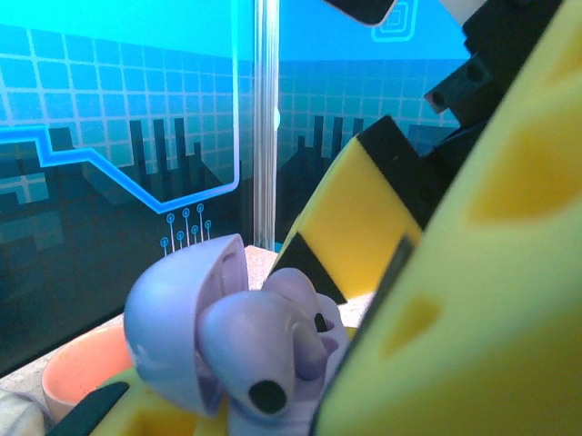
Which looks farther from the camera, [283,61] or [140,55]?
[283,61]

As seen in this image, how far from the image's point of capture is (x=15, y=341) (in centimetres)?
44.3

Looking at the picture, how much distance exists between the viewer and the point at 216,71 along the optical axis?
2.153 feet

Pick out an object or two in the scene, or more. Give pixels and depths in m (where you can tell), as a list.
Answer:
- raised earbud (250, 351)
- case (168, 312): 0.048 m
- pink bowl (76, 371): 0.374 m

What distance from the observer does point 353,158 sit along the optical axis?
0.122 m

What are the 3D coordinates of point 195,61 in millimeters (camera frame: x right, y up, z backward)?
(-165, 271, -610)

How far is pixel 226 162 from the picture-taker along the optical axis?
729 mm

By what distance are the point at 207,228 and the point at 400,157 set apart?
24.65 inches

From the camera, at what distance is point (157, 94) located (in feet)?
1.827

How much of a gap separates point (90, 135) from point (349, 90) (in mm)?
459

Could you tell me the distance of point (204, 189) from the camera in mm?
687

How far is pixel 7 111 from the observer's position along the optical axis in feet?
1.292

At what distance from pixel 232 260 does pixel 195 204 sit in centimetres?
62.2

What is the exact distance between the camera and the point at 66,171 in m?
0.460

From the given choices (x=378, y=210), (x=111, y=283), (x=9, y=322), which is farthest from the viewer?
(x=111, y=283)

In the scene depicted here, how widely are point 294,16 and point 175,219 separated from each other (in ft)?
1.516

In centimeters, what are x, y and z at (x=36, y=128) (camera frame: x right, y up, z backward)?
(-30.6, 10.7, -42.2)
